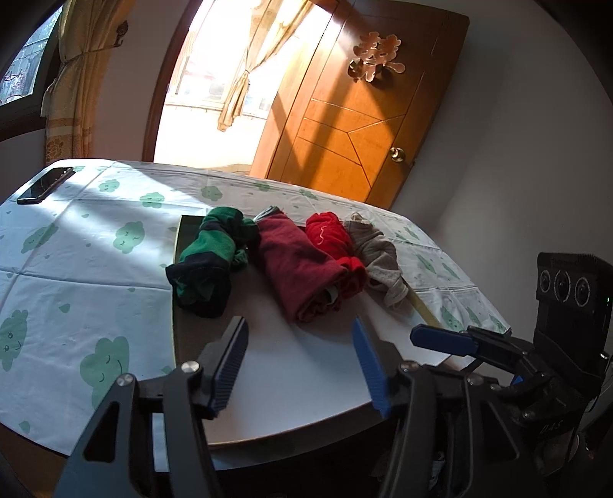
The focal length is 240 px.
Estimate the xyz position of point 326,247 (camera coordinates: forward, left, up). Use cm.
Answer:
(28.2, -3.2, 1.8)

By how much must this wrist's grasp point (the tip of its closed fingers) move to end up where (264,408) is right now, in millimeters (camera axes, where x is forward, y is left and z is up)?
(19, 26, -75)

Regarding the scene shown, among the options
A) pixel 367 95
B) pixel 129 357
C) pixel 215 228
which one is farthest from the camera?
pixel 367 95

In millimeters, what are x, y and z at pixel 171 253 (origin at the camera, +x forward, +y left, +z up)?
(243, 149, 10)

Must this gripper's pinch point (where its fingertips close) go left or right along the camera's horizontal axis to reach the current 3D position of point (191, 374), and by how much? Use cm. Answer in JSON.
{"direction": "left", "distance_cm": 3.6}

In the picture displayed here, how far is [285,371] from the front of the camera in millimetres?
183

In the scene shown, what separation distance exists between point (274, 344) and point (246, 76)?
116.49 inches

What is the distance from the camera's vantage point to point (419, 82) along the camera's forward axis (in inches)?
27.23

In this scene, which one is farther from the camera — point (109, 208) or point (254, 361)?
point (109, 208)

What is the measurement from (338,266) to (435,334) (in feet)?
0.368

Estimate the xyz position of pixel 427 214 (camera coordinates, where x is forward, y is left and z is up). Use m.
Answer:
(0.934, -0.579, 0.215)

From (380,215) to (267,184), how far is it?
36.1 centimetres

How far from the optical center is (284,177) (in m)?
1.325

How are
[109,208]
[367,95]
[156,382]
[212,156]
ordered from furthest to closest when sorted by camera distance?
[212,156]
[367,95]
[109,208]
[156,382]

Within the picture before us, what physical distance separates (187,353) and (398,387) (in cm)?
15.8

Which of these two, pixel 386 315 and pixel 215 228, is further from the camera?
pixel 386 315

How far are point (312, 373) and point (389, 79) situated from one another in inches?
46.00

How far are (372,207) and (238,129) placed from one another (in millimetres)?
2540

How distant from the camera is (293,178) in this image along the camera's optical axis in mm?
1283

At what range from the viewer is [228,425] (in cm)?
12.8

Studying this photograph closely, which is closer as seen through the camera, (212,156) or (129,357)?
(129,357)

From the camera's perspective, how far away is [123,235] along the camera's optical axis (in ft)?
0.762

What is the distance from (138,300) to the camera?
178mm

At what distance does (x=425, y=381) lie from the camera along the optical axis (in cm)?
6.1

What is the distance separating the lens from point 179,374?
2.54 inches

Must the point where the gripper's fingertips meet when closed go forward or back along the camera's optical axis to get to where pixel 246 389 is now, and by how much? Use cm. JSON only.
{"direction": "forward", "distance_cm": 2.7}

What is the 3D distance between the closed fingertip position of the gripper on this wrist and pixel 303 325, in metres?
0.105
